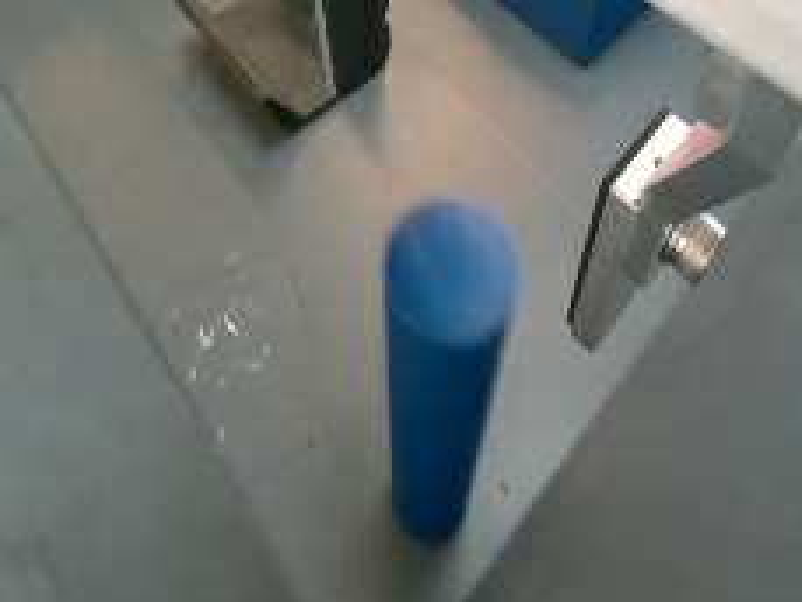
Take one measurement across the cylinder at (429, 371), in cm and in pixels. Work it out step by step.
Actual size ~ 3.3 cm
Endpoints: (390, 371), (495, 371)
Size in the image = 495 - 390 = 105 px
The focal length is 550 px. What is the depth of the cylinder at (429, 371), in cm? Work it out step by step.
Distance from the camera = focal length * actual size / size in the image = 550 * 3.3 / 105 = 17.3 cm
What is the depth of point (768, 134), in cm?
8.8
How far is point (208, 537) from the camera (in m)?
0.241
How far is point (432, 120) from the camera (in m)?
0.403
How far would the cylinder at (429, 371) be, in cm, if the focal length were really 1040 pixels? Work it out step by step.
Distance from the camera = focal length * actual size / size in the image = 1040 * 3.3 / 105 = 32.7 cm
